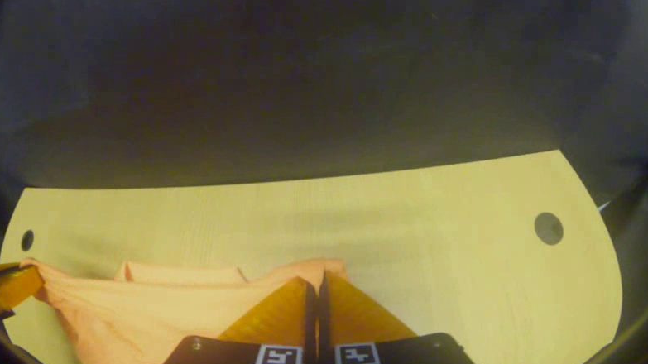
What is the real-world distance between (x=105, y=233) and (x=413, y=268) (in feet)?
1.36

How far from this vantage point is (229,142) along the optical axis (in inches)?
10.41

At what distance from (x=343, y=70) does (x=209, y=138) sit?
15.7 centimetres

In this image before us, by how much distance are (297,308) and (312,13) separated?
20.1cm

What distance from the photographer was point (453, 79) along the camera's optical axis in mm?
208

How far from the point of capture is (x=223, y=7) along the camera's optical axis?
135 millimetres

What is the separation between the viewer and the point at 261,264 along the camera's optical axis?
271 mm

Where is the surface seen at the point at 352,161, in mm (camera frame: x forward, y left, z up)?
(314, -35, 27)

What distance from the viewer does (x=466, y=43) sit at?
17.3 centimetres

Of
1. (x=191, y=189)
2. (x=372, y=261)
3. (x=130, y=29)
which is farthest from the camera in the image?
(x=191, y=189)

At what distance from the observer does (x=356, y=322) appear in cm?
9.3

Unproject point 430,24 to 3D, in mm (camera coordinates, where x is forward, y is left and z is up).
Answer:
(159, -85, 135)

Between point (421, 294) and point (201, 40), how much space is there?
0.32 meters

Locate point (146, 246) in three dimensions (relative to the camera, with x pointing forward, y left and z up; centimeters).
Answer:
(27.9, 22.7, -10.2)

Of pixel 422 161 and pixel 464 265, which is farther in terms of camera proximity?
pixel 422 161

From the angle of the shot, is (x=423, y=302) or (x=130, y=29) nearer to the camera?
(x=130, y=29)

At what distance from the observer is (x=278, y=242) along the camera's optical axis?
0.945ft

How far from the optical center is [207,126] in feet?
0.79

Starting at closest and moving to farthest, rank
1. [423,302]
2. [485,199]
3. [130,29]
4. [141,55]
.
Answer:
[130,29] → [141,55] → [423,302] → [485,199]

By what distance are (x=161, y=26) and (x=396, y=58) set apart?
190 mm

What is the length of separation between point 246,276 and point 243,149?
0.16 meters

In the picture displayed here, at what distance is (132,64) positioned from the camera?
0.16 meters
